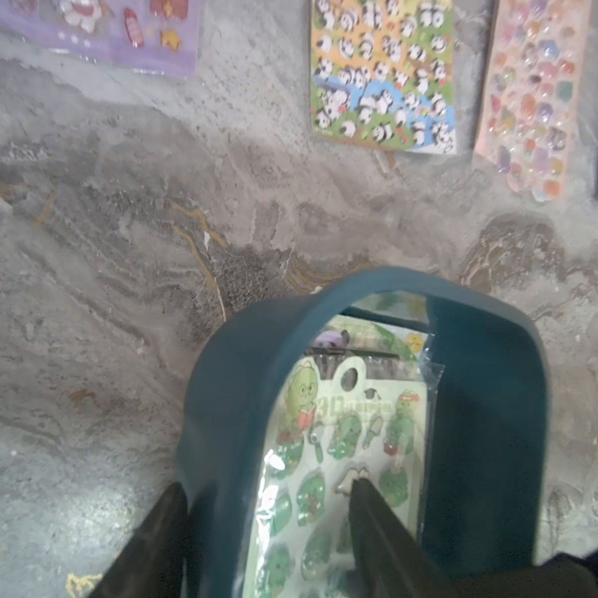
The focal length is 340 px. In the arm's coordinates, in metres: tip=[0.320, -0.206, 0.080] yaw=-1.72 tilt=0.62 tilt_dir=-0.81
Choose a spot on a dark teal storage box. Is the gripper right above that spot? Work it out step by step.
Dark teal storage box: at (489, 428)
Spot straight below the gripper: (214, 424)
Gap right in the picture ~ 0.132 m
Gap up in the picture ~ -0.008 m
Picture right, in the arm's axes = (cos(yaw), sin(yaw)) = (cos(-1.72), sin(-1.72)) = (-0.149, -0.989)
Picture up, in the arm's axes = (-sin(yaw), cos(yaw)) = (0.989, -0.149)
Move = gap right * picture right + gap up * picture up = 0.132 * (-0.149, -0.989) + (-0.008) * (0.989, -0.149) = (-0.028, -0.129) m
Target = tip + move = (0.320, -0.206) + (-0.028, -0.129) = (0.292, -0.335) m
Distance to move = sqrt((-0.028)**2 + (-0.129)**2) = 0.132 m
Lined up (within 0.02 m)? 0.132 >= 0.02, so no
